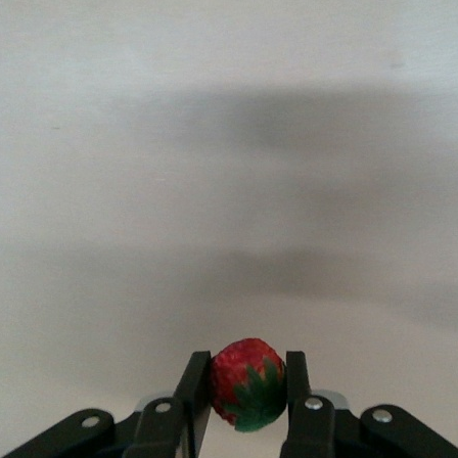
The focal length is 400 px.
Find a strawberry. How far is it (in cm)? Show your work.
Location: (247, 370)
Edges: (245, 338), (250, 430)
Size in pixels = √((250 − 245)² + (430 − 338)²) = 92 px
Physical size ≈ 3.0 cm
Depth = focal length × physical size ÷ size in pixels = 400 × 3.0 ÷ 92 = 13.0 cm
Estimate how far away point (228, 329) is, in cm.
28.7
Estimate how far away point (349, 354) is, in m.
0.261
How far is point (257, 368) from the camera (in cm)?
13.1
